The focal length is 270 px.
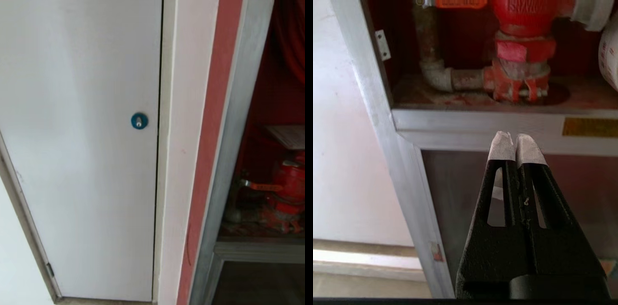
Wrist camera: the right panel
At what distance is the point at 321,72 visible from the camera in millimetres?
666

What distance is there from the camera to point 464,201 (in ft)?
1.809

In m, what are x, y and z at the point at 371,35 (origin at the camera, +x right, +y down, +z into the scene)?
(-0.120, -0.152, 0.368)

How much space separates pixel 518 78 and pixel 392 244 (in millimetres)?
933

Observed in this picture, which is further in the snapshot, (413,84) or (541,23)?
(413,84)

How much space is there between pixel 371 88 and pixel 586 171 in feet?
1.205

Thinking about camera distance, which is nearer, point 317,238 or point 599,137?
point 599,137

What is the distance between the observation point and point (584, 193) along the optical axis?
48.4 centimetres

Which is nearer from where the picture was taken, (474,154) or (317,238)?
(474,154)

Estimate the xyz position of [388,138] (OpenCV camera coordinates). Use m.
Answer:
(-0.128, -0.024, 0.475)

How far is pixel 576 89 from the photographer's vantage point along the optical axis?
0.459m

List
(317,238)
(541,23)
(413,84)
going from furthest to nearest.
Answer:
(317,238)
(413,84)
(541,23)

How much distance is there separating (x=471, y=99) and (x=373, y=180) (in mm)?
536

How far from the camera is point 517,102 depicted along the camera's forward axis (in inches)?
16.91

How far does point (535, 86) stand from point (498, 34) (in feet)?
0.305

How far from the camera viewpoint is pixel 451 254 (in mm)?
689

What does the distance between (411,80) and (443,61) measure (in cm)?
7.3

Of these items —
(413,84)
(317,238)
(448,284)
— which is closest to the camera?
(413,84)

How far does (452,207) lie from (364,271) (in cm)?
85.9

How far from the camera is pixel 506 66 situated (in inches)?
16.38

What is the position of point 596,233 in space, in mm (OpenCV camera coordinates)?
(278, 174, 556)

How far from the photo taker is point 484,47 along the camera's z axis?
46.7 cm

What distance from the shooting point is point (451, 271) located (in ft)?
2.435
